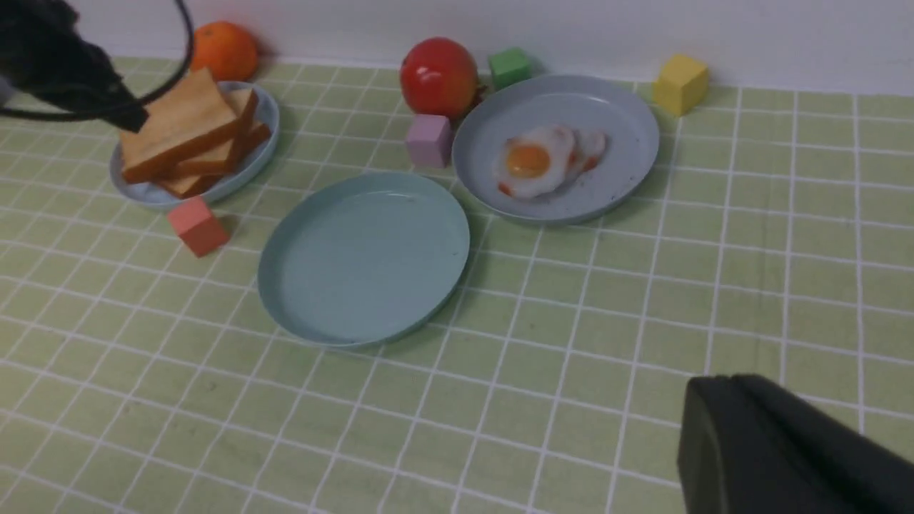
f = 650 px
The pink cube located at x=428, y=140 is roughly 43 mm across.
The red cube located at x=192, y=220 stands 35 mm high.
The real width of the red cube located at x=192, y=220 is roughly 36 mm.
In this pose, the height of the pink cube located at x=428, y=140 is 35 mm.
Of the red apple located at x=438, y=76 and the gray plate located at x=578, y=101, the red apple is taller.
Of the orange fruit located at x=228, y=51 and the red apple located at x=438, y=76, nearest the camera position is the red apple.
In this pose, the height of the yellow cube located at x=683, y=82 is 36 mm.
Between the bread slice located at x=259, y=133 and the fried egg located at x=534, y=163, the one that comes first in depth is the fried egg.
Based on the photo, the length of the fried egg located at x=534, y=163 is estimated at 111 mm.
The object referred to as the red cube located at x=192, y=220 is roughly 51 mm long.
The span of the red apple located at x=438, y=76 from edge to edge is 76 mm.
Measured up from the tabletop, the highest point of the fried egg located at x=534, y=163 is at 23 mm.
